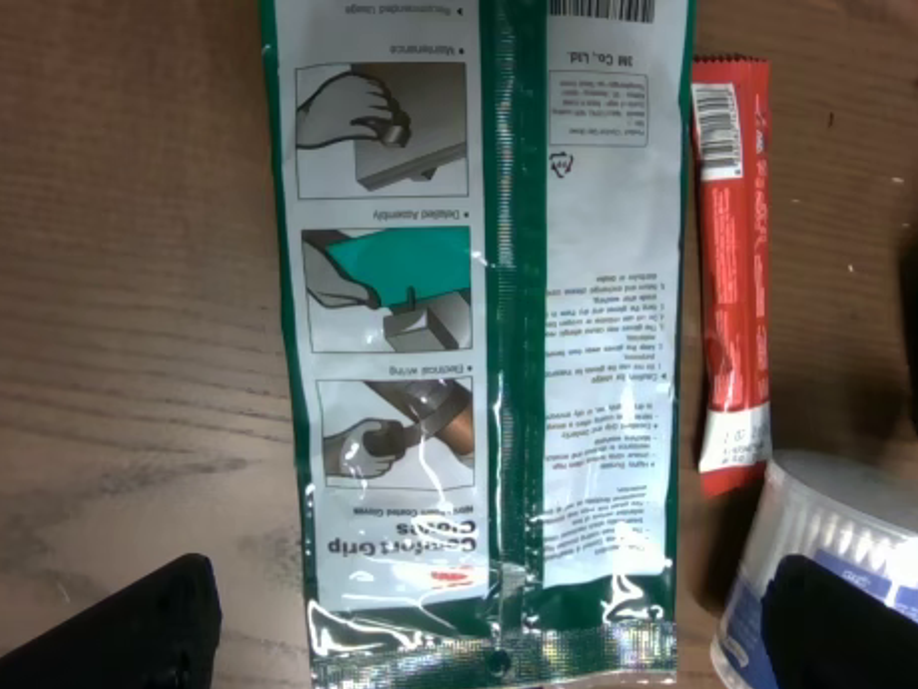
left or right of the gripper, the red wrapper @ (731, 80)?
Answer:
Right.
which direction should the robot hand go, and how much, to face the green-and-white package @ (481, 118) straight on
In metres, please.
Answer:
Left: 0.002 m / up: 0.052 m.
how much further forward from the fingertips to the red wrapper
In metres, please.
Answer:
Roughly 0.170 m.
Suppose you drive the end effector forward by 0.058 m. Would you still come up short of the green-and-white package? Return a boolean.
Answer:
True
